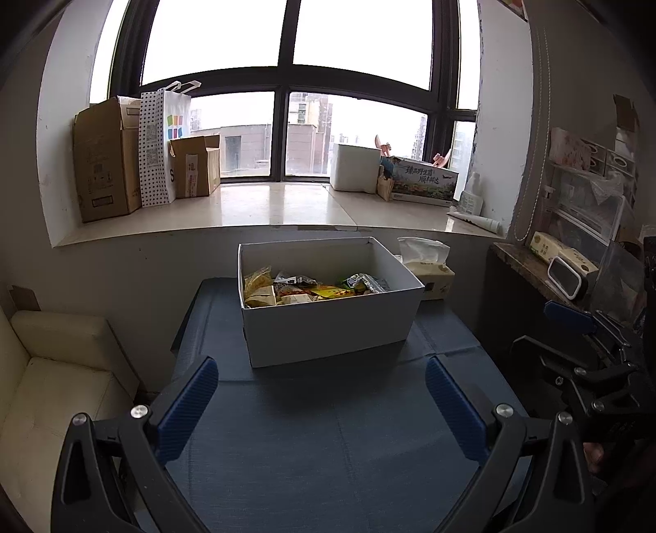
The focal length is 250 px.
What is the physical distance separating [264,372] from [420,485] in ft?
0.931

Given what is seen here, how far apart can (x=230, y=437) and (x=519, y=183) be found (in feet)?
3.216

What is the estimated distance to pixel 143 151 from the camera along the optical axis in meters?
0.567

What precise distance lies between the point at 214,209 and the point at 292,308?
46.7cm

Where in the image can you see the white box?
(328, 324)

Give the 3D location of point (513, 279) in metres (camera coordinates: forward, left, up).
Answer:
(0.798, -0.753, 0.018)

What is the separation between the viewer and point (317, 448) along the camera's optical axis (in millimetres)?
273

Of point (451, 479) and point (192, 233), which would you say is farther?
point (192, 233)

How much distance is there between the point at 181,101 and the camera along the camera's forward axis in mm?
637

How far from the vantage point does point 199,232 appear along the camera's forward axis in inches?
20.35

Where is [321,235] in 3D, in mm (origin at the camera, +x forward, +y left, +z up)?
(580, 6, 113)

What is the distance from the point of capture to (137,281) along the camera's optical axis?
54.0 centimetres

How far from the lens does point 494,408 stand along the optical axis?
2.65 inches

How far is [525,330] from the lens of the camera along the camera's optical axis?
3.432 feet

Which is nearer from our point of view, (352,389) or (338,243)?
(352,389)

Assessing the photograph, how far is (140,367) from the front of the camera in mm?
708

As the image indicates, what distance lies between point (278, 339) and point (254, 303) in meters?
0.064
